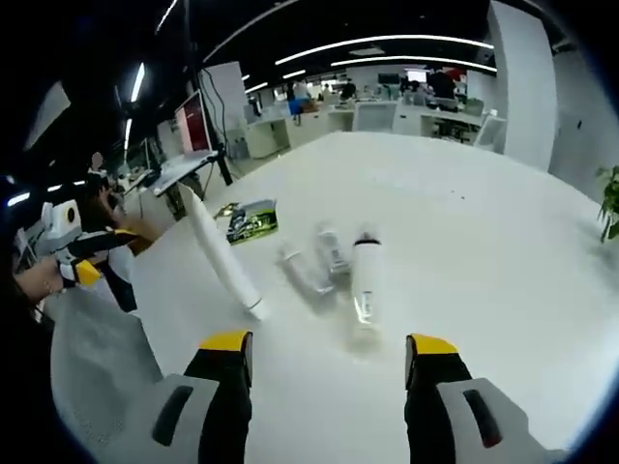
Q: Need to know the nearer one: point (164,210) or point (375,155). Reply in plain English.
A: Point (375,155) is in front.
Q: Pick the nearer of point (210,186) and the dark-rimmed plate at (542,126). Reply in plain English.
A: I can't find the dark-rimmed plate in this picture.
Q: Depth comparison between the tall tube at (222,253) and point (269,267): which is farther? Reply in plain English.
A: The farther one is point (269,267).
